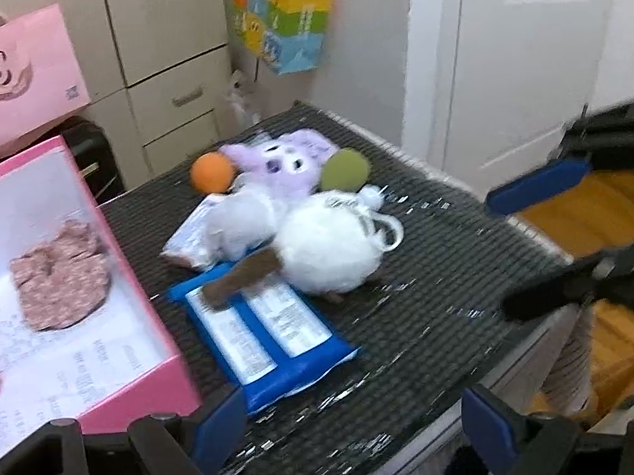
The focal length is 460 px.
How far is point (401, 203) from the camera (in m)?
0.421
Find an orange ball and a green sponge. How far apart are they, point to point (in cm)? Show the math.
Orange ball: pixel (213, 172), depth ≈ 40.0 cm
Green sponge: pixel (344, 169), depth ≈ 40.3 cm
Difference across the image ≈ 11.8 cm
Depth difference = 40.3 − 40.0 = 0.3 cm
Straight-line distance = √(difference across the image² + depth difference²) = √(11.8² + 0.3²) = 11.8 cm
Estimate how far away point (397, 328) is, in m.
0.329
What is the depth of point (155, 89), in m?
1.106
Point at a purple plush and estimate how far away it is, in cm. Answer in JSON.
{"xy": [285, 165], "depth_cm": 40.7}
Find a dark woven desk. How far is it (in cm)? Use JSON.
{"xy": [468, 267], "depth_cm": 36.5}
